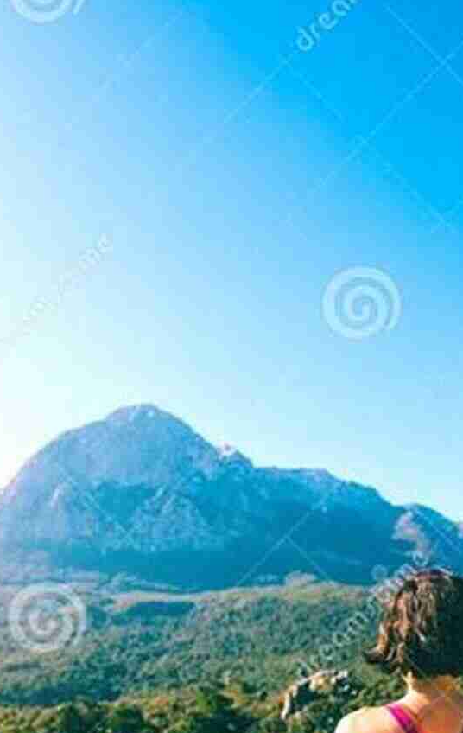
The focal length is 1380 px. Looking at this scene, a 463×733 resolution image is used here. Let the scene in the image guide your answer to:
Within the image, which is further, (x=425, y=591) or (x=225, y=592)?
(x=225, y=592)

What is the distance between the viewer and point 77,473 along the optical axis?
61.4 meters

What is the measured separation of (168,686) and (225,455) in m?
37.8

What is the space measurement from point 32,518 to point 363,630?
42.1 m

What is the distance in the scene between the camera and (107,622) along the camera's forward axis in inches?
1436

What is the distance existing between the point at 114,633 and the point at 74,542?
16.8m

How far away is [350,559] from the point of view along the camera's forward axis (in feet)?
148

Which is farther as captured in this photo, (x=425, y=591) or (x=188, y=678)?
(x=188, y=678)

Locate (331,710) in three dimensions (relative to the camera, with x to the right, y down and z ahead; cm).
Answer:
(137, 474, 1869)

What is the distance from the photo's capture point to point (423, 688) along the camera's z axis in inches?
132

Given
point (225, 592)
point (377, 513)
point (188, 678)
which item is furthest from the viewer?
point (377, 513)

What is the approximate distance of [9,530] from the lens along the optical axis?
49.5 m

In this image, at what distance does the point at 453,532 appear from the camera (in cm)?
5148

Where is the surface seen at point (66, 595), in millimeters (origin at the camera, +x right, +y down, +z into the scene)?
(-3958, 5536, 32822)

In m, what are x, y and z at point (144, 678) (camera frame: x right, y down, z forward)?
(-1.91, 6.87, 29.94)

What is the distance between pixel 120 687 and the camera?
2868 centimetres

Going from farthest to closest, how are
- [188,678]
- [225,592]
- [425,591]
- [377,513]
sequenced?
[377,513], [225,592], [188,678], [425,591]

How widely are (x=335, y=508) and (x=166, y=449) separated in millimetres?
11224

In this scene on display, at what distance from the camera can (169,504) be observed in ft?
184

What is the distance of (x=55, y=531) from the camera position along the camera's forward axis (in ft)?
172

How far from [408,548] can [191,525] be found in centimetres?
1076

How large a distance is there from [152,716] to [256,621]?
14.7 m
